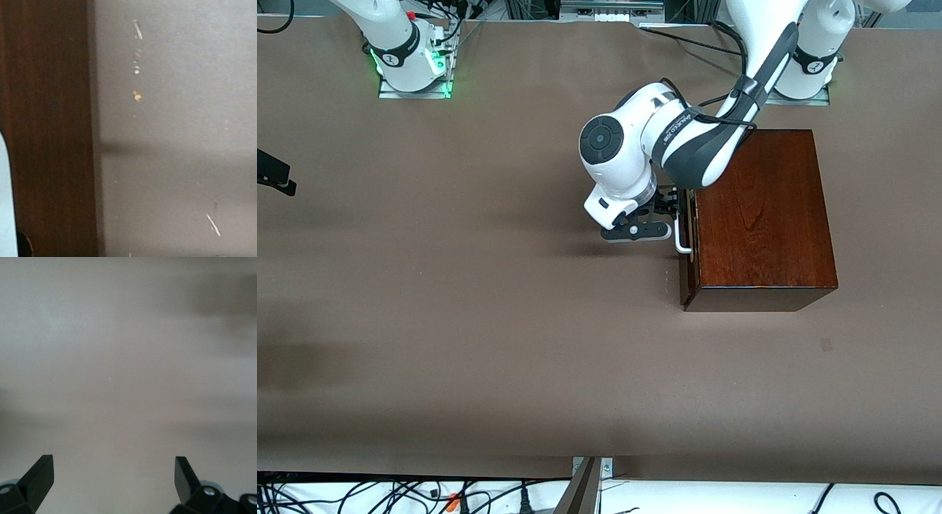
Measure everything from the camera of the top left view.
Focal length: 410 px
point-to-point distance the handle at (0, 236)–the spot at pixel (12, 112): 6.9 centimeters
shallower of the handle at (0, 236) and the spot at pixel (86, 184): the handle at (0, 236)
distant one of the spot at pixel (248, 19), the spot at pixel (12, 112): the spot at pixel (248, 19)
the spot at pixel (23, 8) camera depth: 21.0 centimeters
